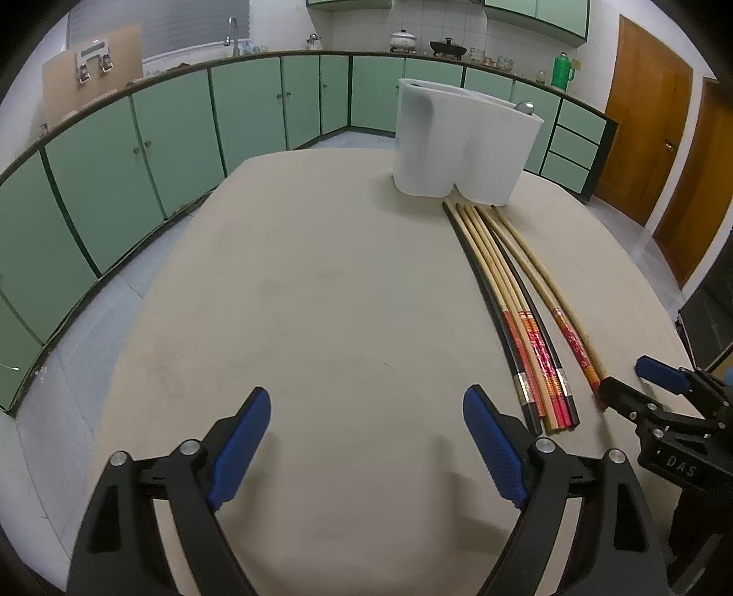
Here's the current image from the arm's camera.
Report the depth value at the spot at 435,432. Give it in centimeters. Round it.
13 cm.

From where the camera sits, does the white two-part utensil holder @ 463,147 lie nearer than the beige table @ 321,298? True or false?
False.

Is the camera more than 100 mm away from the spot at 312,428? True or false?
True.

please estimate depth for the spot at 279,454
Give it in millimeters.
122 mm.

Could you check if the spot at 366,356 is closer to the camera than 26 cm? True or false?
True.

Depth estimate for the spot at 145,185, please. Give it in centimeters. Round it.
88 cm.

